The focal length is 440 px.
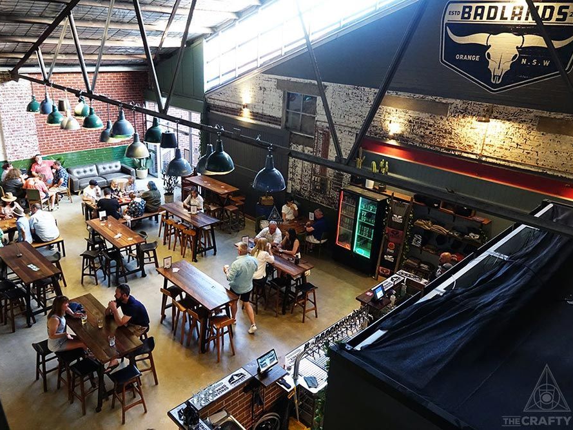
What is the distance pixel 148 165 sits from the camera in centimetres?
1395

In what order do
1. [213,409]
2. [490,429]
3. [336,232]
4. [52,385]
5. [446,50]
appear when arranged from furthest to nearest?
[336,232] > [446,50] > [52,385] > [213,409] > [490,429]

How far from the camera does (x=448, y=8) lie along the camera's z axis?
6.86 meters

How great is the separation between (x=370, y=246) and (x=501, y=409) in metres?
6.42

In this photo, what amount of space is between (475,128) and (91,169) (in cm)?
1042

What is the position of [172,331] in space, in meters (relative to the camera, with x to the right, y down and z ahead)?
(-1.77, 1.79, 6.82)

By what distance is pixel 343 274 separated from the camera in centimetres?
898

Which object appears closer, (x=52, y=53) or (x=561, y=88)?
(x=561, y=88)

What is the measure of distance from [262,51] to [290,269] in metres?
5.63

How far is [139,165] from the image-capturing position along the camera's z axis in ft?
45.1

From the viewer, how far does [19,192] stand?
36.5 ft

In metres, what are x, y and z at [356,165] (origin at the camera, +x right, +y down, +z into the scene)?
(1.31, -0.93, 8.35)

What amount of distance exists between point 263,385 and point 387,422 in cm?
247

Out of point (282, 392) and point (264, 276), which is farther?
point (264, 276)

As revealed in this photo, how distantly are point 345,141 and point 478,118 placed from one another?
2699 millimetres

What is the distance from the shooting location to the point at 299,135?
32.1 ft

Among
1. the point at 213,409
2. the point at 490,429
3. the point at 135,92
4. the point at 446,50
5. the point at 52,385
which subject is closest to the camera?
the point at 490,429

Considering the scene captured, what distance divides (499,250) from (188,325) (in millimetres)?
4652

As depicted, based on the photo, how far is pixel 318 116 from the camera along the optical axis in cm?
932

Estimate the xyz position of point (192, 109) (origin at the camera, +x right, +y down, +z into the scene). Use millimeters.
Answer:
(-2654, -2979, 12436)

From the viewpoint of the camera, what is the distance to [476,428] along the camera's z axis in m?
2.20

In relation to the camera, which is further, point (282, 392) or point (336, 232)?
point (336, 232)

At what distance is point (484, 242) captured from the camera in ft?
24.1
